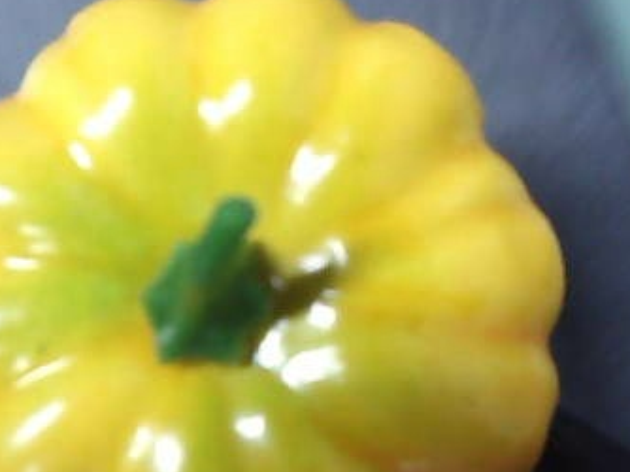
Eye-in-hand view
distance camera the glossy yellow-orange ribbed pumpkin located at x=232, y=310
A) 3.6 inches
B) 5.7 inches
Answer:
A)
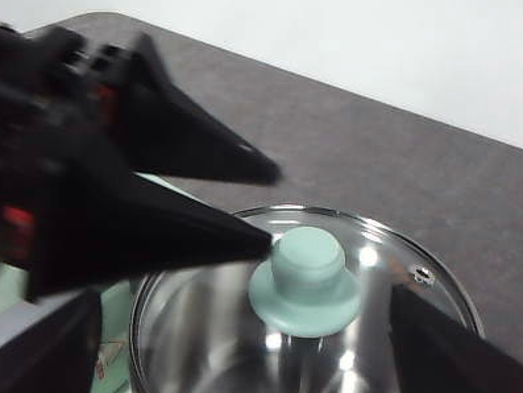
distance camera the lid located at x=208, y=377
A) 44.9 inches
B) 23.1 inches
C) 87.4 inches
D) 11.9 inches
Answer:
D)
